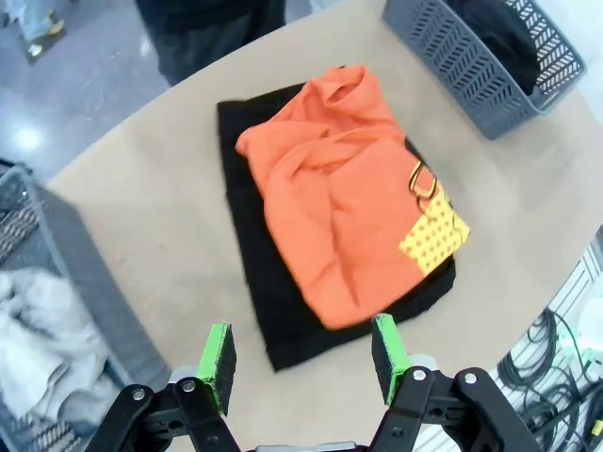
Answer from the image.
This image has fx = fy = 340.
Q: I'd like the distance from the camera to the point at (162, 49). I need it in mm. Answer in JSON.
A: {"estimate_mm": 612}
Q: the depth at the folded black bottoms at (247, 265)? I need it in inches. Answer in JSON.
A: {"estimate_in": 15.5}
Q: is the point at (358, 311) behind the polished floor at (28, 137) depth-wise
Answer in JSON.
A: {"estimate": false}
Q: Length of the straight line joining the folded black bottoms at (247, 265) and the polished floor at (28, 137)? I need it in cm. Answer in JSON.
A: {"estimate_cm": 164.0}
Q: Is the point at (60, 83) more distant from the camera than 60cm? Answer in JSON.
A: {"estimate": true}
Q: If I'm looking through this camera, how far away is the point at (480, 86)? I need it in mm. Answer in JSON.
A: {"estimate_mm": 402}
